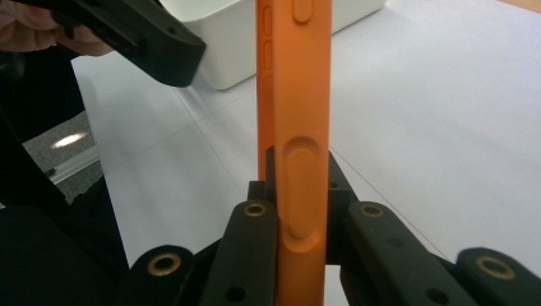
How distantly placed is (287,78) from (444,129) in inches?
9.64

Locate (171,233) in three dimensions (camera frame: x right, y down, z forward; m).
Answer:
(-0.083, 0.069, 0.236)

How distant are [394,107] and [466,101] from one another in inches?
2.56

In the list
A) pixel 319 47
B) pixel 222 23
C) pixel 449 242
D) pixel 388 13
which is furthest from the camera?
pixel 388 13

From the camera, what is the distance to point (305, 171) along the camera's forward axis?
65mm

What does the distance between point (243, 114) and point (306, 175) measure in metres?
0.25

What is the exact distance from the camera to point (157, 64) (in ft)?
0.53

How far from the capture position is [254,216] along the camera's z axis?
0.07 m

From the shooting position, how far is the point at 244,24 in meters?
0.27

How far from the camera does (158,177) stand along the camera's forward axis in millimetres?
272

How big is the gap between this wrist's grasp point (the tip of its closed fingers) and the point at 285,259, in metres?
0.05

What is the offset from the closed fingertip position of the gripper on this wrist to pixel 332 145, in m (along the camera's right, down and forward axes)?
(0.050, -0.015, 0.146)

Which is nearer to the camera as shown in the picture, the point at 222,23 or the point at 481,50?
the point at 222,23

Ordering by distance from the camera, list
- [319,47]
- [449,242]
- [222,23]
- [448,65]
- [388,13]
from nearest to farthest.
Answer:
[319,47] → [449,242] → [222,23] → [448,65] → [388,13]

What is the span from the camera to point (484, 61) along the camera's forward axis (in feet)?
0.94

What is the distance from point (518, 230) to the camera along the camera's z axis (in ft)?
0.63

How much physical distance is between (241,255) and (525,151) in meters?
0.27

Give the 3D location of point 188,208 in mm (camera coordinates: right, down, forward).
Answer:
(-72, 49, 247)

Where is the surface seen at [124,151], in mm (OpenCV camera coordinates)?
(-157, -3, 300)

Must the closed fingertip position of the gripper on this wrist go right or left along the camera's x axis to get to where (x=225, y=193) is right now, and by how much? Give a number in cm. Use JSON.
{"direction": "left", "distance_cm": 4.9}

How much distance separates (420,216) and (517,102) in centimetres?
15.3

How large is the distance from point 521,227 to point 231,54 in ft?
0.93

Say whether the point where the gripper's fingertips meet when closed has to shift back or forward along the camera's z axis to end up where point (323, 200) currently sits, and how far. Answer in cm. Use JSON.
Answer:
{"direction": "back", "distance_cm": 4.5}

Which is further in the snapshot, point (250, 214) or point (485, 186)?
point (485, 186)

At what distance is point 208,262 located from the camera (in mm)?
64

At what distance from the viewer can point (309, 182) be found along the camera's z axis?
2.58 inches

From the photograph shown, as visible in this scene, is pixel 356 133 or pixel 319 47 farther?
pixel 356 133
